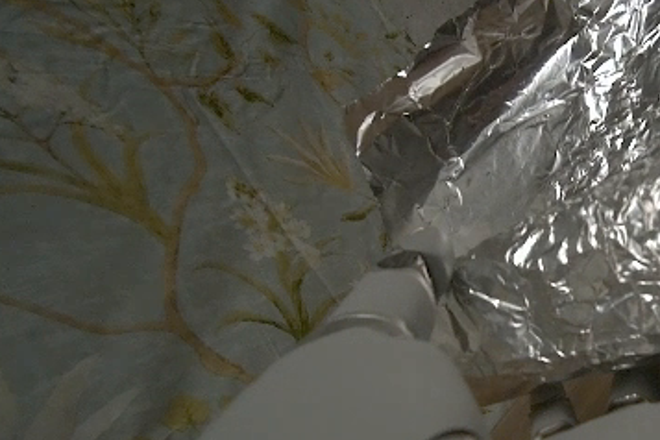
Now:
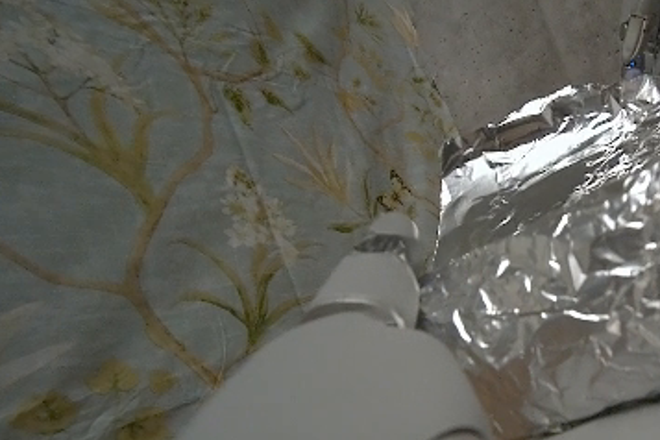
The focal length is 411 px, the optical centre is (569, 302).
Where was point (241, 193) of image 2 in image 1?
[246, 204]
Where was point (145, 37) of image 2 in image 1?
[103, 54]
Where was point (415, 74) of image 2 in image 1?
[386, 30]
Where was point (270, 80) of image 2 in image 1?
[242, 74]
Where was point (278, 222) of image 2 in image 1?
[291, 226]
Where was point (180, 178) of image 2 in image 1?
[185, 200]
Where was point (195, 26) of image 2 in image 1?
[149, 30]
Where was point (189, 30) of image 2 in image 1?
[145, 35]
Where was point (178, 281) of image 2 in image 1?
[215, 307]
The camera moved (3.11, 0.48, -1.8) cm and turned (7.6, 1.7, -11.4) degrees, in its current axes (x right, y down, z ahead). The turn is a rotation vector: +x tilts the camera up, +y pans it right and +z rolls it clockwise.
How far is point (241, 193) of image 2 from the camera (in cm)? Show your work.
In image 1: (246, 204)
Lens distortion: small, but non-square pixels can throw off triangulation
Depth ≈ 43.6 cm
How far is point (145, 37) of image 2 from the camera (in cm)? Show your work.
In image 1: (103, 54)
Lens distortion: small, but non-square pixels can throw off triangulation
Depth ≈ 39.4 cm
